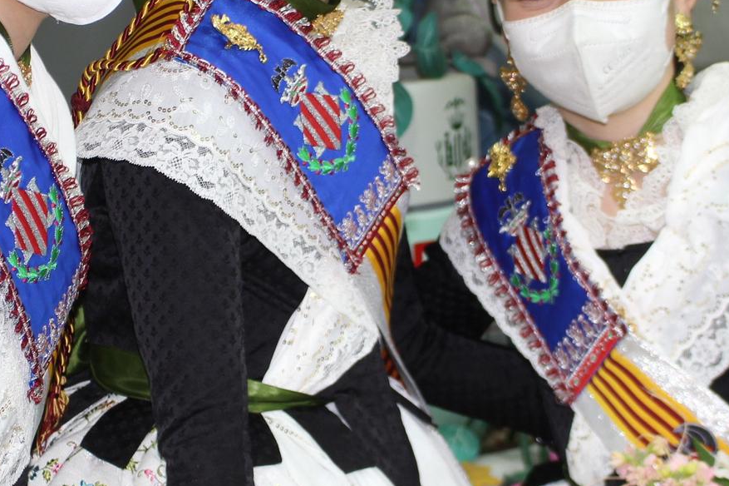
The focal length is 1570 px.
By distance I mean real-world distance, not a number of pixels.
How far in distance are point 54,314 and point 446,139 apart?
1323mm

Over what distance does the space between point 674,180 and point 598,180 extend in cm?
9

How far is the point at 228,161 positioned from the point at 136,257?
122 mm

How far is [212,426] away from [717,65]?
762mm

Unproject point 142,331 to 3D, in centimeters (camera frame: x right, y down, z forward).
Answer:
(-19, 8, 134)

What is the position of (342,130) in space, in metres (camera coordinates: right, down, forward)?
(-0.02, -0.11, 1.52)

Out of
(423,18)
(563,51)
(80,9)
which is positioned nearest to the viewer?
(80,9)

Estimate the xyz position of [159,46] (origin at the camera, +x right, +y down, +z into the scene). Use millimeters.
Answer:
(-192, -184, 1456)

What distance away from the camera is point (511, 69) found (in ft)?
5.77

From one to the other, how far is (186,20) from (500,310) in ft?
1.70

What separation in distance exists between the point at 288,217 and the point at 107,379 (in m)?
0.24

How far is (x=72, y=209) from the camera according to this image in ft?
4.38

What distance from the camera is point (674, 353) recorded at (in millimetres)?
1657

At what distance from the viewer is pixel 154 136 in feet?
4.50

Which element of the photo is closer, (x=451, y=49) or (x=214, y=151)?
(x=214, y=151)

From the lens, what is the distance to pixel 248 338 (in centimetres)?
148

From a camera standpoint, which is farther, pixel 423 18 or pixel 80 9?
pixel 423 18

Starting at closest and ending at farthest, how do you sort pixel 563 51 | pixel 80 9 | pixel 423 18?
pixel 80 9 → pixel 563 51 → pixel 423 18

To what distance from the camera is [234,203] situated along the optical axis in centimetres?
138

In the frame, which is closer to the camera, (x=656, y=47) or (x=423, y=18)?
(x=656, y=47)

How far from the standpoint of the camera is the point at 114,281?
4.82 feet

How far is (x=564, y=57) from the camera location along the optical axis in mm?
1630

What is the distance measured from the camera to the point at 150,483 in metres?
1.42
